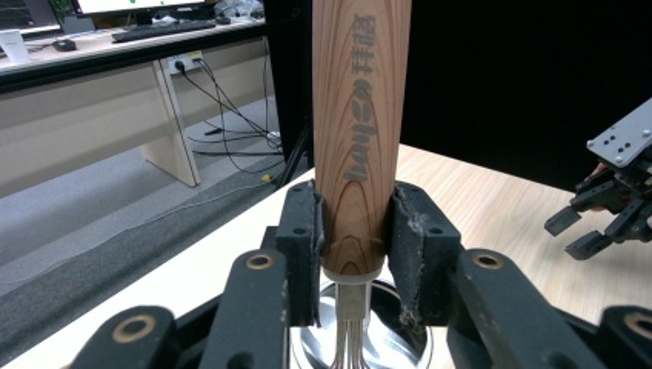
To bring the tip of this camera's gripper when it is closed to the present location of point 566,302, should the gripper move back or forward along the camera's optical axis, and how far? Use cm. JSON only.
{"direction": "forward", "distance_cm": 26.5}

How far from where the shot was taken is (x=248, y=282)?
64 mm

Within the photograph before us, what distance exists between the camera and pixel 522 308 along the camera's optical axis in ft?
0.188

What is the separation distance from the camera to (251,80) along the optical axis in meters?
1.577

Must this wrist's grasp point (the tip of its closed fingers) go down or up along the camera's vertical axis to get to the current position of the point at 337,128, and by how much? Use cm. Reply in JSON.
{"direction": "up", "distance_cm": 2.1}

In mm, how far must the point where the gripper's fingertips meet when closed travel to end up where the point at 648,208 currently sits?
387

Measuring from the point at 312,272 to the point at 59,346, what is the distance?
1.350 feet

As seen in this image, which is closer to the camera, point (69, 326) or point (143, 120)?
point (69, 326)

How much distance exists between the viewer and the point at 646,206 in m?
0.336

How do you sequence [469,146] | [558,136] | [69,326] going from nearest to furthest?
[69,326]
[558,136]
[469,146]

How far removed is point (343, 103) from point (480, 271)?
1.97 inches

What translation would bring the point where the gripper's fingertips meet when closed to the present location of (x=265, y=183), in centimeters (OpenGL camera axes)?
(-28.4, 0.8, -143.6)

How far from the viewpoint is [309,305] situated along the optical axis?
3.09 inches

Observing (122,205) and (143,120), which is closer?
(143,120)

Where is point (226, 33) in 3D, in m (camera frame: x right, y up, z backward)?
(-0.297, 0.460, -1.010)

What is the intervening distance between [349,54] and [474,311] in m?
0.063

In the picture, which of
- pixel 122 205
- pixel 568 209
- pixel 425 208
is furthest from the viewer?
pixel 122 205

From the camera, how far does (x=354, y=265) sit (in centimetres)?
9.7

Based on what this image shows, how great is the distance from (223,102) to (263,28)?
489mm

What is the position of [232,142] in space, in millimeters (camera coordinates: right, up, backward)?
(-514, 236, -1878)

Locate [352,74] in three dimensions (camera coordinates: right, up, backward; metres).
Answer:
(0.007, 0.027, -0.083)

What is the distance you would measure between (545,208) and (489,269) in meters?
0.536

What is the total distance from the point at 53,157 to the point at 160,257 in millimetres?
478

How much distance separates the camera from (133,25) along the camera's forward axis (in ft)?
4.581

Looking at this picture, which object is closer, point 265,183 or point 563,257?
point 563,257

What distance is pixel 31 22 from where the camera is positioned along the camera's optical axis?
1.185 metres

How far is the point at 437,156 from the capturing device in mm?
637
